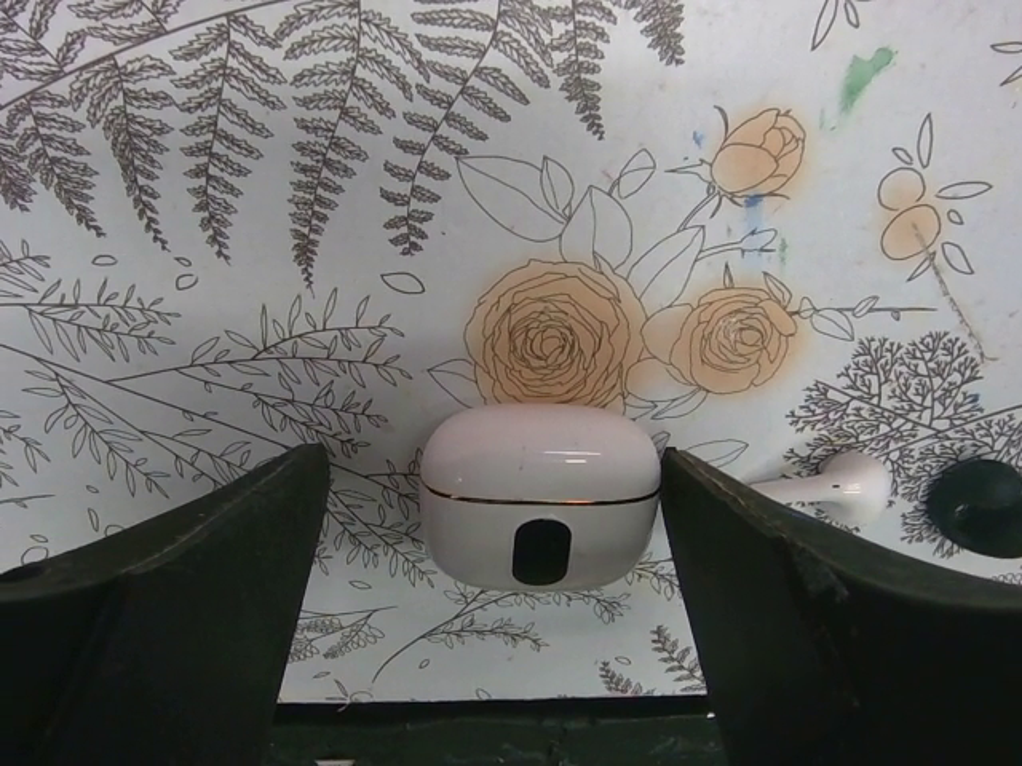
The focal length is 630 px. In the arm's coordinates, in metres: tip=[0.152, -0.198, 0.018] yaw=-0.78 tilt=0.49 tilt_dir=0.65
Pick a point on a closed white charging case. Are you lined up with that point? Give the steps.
Closed white charging case: pixel (542, 493)
Going straight down, the gripper lands at: (492, 464)
Offset right in the picture: about 0.009 m
Offset up in the picture: about 0.004 m
Picture right, in the arm's axes = (cos(yaw), sin(yaw)) = (cos(-0.78), sin(-0.78)) = (0.711, -0.703)
Picture up, in the arm's axes = (-sin(yaw), cos(yaw)) = (0.703, 0.711)
Move = offset right * picture right + offset up * picture up = 0.009 * (0.711, -0.703) + 0.004 * (0.703, 0.711) = (0.009, -0.003) m
Target = tip + move = (0.152, -0.198) + (0.009, -0.003) = (0.161, -0.201) m
Length of the move = sqrt(0.009^2 + (-0.003)^2) = 0.009 m
Lined up (within 0.02 m)? 0.009 < 0.02, so yes
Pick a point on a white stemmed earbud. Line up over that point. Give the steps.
White stemmed earbud: pixel (839, 481)
Going straight down, the gripper lands at: (492, 464)
Offset right in the picture: about 0.080 m
Offset up in the picture: about -0.001 m
Picture right, in the arm's axes = (cos(yaw), sin(yaw)) = (cos(-0.78), sin(-0.78)) = (0.711, -0.703)
Picture up, in the arm's axes = (-sin(yaw), cos(yaw)) = (0.703, 0.711)
Move = offset right * picture right + offset up * picture up = 0.080 * (0.711, -0.703) + (-0.001) * (0.703, 0.711) = (0.056, -0.057) m
Target = tip + move = (0.152, -0.198) + (0.056, -0.057) = (0.208, -0.255) m
Length of the move = sqrt(0.056^2 + (-0.057)^2) = 0.080 m
Lined up before the move (within 0.02 m)? 0.080 >= 0.02, so no
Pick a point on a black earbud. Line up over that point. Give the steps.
Black earbud: pixel (974, 508)
Going straight down, the gripper lands at: (492, 464)
Offset right in the picture: about 0.121 m
Offset up in the picture: about -0.013 m
Picture right, in the arm's axes = (cos(yaw), sin(yaw)) = (cos(-0.78), sin(-0.78)) = (0.711, -0.703)
Picture up, in the arm's axes = (-sin(yaw), cos(yaw)) = (0.703, 0.711)
Move = offset right * picture right + offset up * picture up = 0.121 * (0.711, -0.703) + (-0.013) * (0.703, 0.711) = (0.077, -0.094) m
Target = tip + move = (0.152, -0.198) + (0.077, -0.094) = (0.229, -0.292) m
Length of the move = sqrt(0.077^2 + (-0.094)^2) = 0.122 m
Lined up before the move (within 0.02 m)? 0.122 >= 0.02, so no
